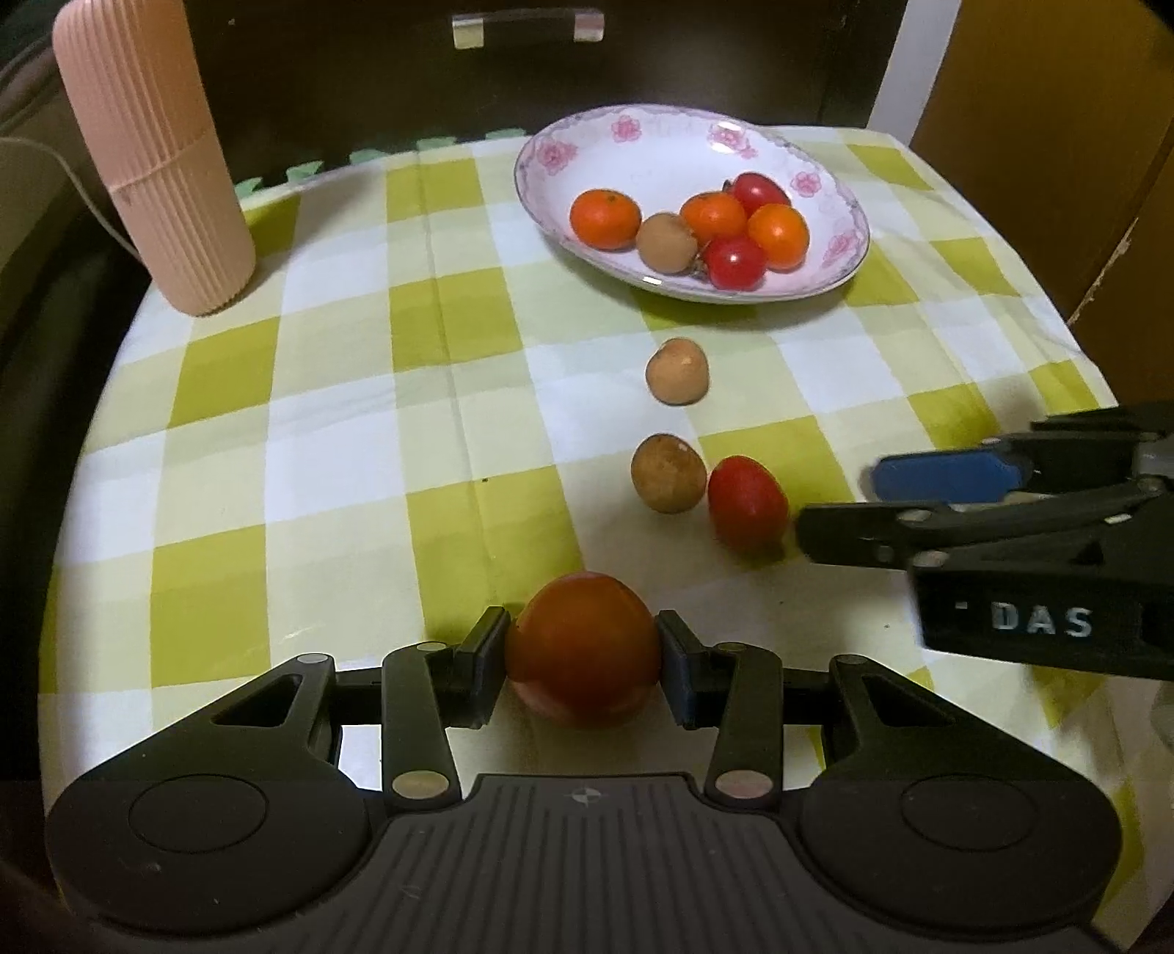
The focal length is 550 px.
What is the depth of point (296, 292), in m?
0.232
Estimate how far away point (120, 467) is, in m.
0.180
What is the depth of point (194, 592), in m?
0.162
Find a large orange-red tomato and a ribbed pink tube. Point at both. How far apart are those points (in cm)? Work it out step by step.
Large orange-red tomato: pixel (585, 643), depth ~ 12.3 cm
Ribbed pink tube: pixel (177, 197), depth ~ 16.0 cm
Gap in the image plane ~ 24.0 cm
Depth gap = 16.0 - 12.3 = 3.7 cm
Total distance = sqrt(gap in the image plane**2 + depth gap**2) = sqrt(24.0**2 + 3.7**2) = 24.3 cm
